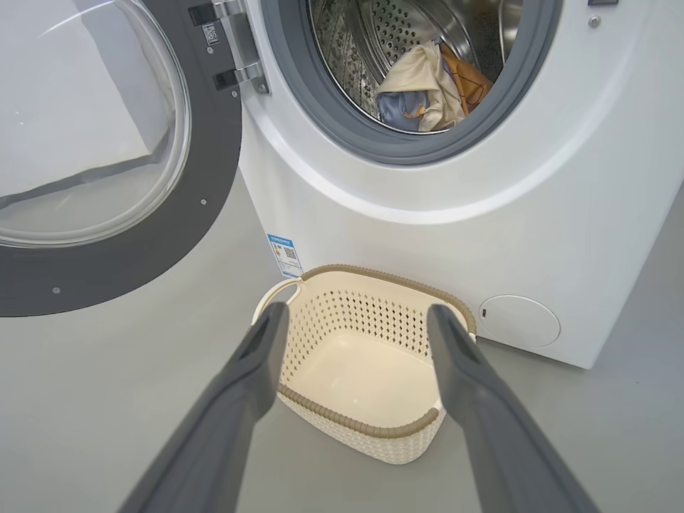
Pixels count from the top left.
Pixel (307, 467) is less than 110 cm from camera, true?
Yes
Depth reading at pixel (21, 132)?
~32.6 cm
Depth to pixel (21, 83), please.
~31.3 cm
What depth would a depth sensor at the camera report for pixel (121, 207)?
~40.7 cm
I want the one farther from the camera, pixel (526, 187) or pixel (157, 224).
Pixel (157, 224)
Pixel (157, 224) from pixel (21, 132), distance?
~15.8 cm
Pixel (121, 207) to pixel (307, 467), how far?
~39.4 cm
